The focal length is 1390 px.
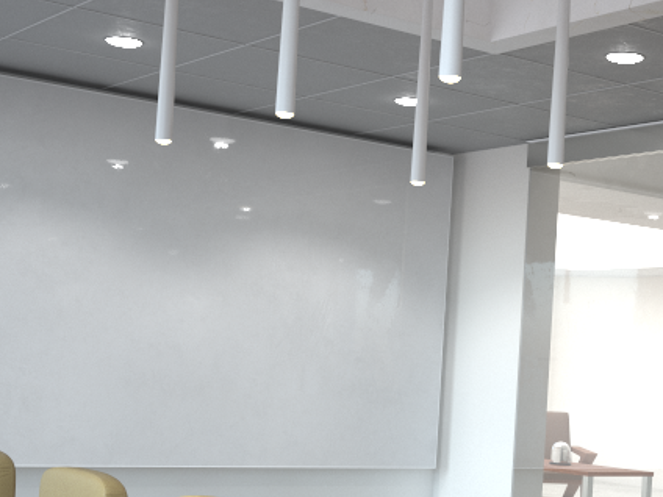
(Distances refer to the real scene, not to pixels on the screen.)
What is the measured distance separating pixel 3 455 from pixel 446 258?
6936 mm

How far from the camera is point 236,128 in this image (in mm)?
9991

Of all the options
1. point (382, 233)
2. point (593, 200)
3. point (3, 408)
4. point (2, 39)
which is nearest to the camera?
point (2, 39)

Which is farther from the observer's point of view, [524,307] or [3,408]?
[524,307]

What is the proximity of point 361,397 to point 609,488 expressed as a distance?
209 cm

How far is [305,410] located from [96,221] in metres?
2.07

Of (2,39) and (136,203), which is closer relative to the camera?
(2,39)

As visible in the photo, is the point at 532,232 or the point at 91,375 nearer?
the point at 91,375

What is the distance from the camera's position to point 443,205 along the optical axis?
10943 millimetres

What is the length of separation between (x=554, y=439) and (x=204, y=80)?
11.5ft

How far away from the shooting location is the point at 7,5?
7558mm

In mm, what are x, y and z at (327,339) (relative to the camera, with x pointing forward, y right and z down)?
(10322, -26, 680)

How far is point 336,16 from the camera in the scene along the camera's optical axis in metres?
7.19

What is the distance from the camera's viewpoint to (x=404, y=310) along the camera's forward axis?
10.7m

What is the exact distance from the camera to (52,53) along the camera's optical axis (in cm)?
867

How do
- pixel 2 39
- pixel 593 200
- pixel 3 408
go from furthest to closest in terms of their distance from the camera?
pixel 593 200
pixel 3 408
pixel 2 39

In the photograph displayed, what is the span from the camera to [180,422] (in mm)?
9652

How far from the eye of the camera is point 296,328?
33.4ft

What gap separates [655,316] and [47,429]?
4054 millimetres

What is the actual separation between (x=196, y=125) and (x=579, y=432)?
135 inches

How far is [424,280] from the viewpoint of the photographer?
35.5 ft

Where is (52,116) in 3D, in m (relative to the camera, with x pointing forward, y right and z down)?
(9.28, -1.78, -0.84)

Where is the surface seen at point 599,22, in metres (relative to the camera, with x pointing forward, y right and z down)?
(6.84, 1.32, -1.11)
